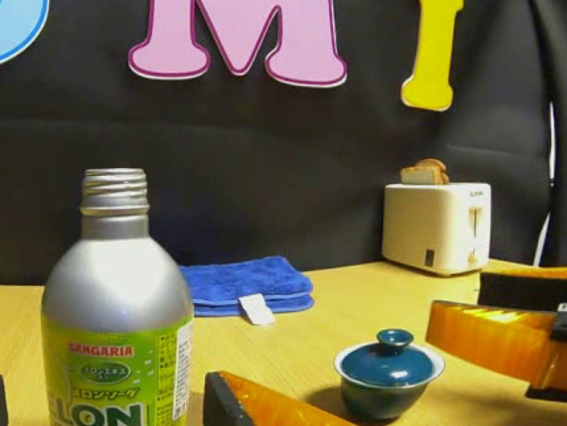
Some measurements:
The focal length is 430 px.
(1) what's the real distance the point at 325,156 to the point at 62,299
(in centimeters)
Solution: 57.3 cm.
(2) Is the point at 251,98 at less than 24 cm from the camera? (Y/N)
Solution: N.
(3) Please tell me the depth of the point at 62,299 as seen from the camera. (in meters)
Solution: 0.133 m.
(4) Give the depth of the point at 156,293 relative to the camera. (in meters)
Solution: 0.144 m.
